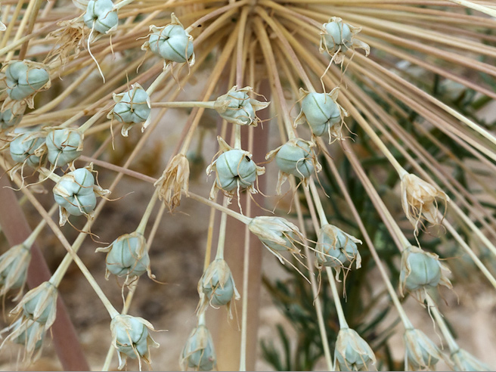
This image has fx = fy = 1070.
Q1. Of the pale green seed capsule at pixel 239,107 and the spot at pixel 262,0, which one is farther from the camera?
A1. spot at pixel 262,0

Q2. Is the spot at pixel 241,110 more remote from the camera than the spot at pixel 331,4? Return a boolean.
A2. False

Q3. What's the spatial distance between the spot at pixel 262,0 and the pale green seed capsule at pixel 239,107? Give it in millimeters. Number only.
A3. 47

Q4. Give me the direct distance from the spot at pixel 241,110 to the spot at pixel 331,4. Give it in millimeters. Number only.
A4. 66

